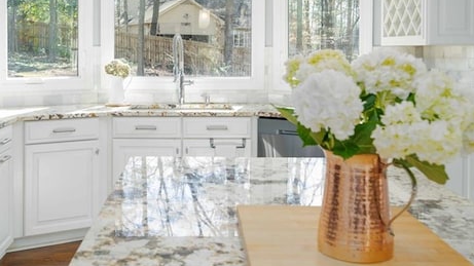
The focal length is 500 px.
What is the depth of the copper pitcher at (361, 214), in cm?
99.7
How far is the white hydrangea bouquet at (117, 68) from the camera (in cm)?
385.9
